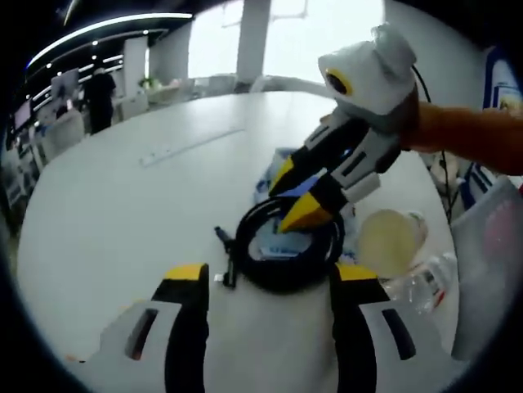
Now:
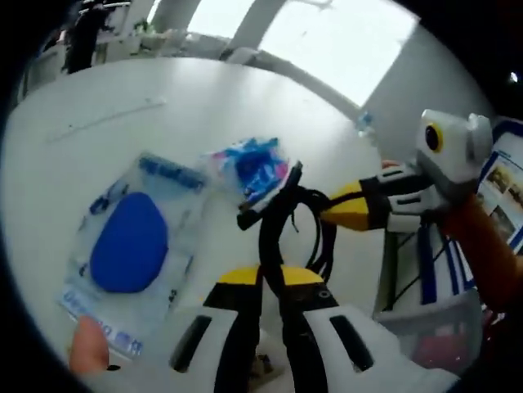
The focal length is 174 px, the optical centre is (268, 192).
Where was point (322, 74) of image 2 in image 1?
hidden
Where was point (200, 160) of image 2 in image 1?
hidden
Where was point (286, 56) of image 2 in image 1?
[290, 73]
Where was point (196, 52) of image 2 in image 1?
[210, 93]
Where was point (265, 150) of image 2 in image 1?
hidden
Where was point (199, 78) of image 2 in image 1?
[249, 107]
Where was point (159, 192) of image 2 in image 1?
hidden
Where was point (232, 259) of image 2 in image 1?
[365, 196]
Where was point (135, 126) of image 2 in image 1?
[240, 141]
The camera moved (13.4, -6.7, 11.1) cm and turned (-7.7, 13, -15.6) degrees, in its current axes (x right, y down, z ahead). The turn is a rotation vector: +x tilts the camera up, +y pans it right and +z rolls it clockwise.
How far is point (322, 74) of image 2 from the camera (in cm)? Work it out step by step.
Match in image 1: hidden, so can't triangulate
Depth ≈ 180.4 cm
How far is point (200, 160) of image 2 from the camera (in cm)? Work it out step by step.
Match in image 1: hidden, so can't triangulate
Depth ≈ 23.9 cm
